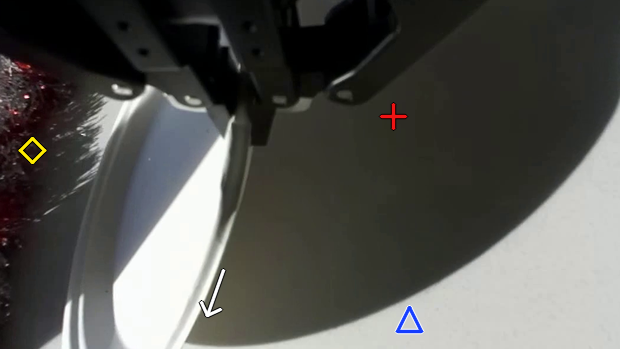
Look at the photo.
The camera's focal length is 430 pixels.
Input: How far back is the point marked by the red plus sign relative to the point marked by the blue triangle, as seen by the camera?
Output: 4.2 cm.
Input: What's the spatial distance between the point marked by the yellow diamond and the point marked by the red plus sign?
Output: 33.6 cm.
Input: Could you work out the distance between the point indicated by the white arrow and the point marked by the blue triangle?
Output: 11.5 cm.
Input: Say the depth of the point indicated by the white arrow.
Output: 24.1 cm.
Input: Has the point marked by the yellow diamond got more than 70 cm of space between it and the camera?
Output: No.
